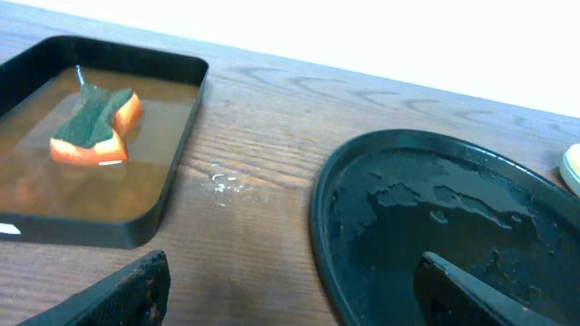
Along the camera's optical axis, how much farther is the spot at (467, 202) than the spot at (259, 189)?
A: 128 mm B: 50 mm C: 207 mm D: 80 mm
B
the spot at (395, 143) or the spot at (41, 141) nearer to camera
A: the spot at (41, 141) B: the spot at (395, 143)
A
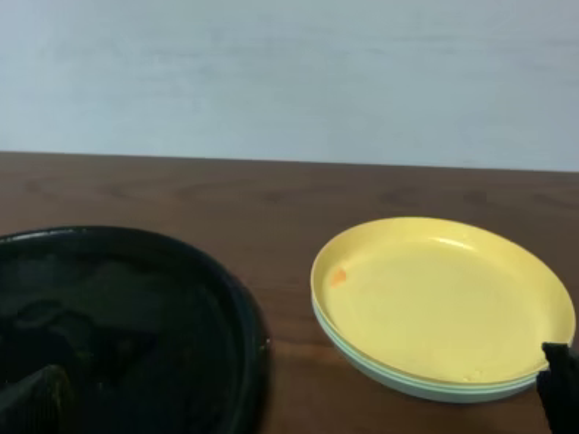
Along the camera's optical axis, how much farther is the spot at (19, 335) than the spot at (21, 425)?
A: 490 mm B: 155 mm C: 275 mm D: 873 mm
C
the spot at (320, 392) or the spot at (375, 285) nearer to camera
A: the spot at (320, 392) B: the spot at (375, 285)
A
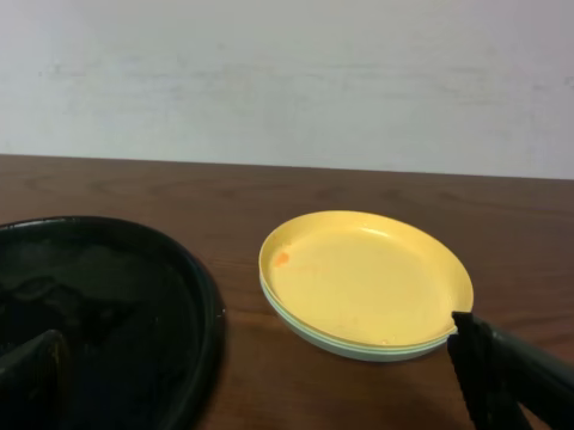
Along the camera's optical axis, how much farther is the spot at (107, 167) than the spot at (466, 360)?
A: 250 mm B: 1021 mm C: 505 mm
C
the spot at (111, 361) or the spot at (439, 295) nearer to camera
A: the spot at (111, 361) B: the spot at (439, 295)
A
